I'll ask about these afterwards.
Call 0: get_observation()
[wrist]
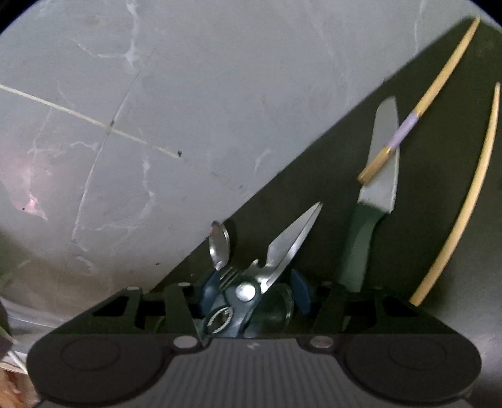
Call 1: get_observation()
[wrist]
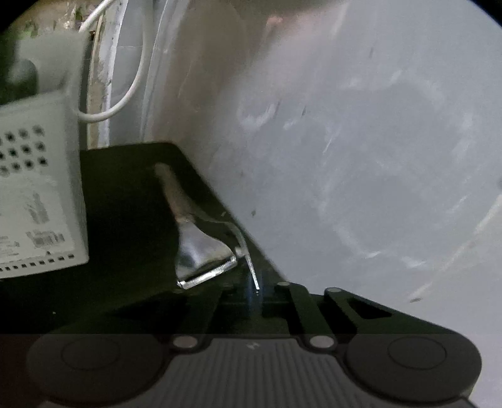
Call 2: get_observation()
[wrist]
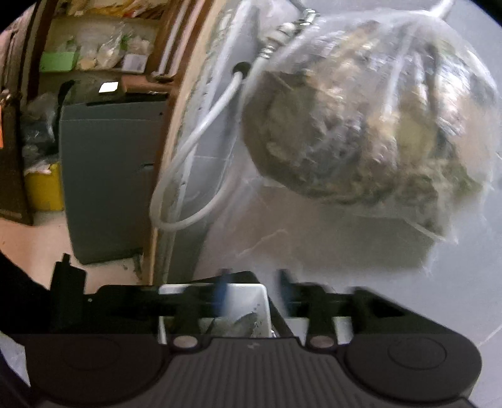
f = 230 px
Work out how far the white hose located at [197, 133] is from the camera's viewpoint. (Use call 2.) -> It's about 39.9 cm away.
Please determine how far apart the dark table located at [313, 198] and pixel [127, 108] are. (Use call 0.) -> 13.3 cm or so.
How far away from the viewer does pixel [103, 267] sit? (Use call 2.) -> The camera is 102.9 cm from pixel [103, 267].
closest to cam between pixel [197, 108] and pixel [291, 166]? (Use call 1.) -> Pixel [291, 166].
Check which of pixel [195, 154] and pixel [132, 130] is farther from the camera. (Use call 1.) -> Pixel [132, 130] is deeper.
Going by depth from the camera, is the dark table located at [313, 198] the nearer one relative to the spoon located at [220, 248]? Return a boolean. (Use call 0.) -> True
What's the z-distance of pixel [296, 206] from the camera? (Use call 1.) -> Depth: 20.3 cm.
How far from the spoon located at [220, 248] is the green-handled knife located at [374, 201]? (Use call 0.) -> They're about 13.7 cm apart.
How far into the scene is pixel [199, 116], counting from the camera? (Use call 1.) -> Looks like 30.2 cm.
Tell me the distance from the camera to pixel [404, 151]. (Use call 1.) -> That's 12.6 cm.
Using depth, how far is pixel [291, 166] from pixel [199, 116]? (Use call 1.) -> Just about 17.6 cm.
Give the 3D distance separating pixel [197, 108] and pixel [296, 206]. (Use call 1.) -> ~21.0 cm
